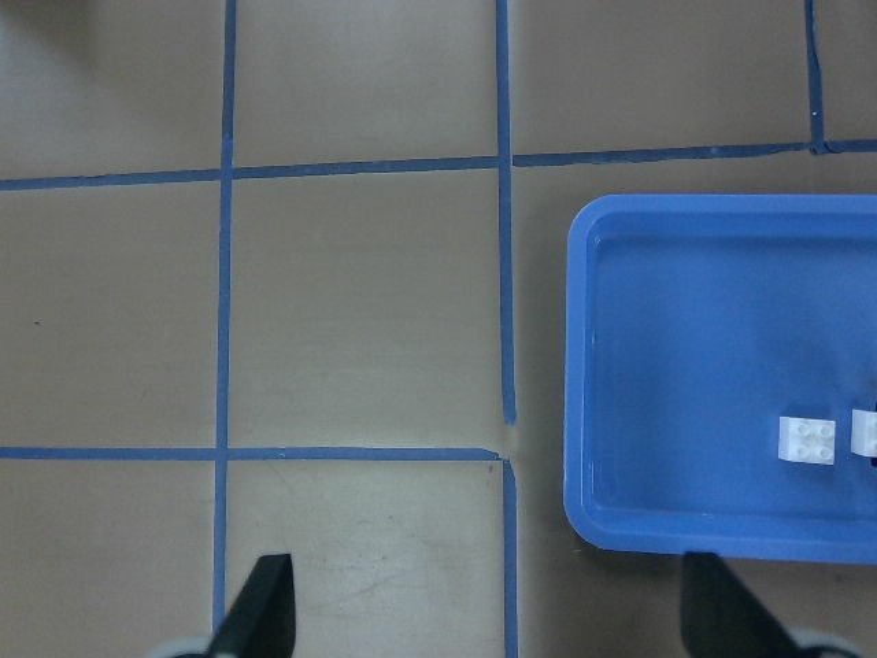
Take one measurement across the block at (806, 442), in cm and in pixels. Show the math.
Real size ≈ 3.2 cm
Edges: (805, 462), (808, 418)
Apparent size = sqrt((808 - 805)^2 + (462 - 418)^2) = 44 px
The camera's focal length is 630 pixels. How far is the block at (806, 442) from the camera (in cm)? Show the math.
Distance from the camera = focal length * real size / apparent size = 630 * 3.2 / 44 = 45.8 cm
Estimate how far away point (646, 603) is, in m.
0.489
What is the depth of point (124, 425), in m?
0.548
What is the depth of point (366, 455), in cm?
52.2
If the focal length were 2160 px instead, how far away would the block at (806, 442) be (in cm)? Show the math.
Distance from the camera = focal length * real size / apparent size = 2160 * 3.2 / 44 = 157.1 cm
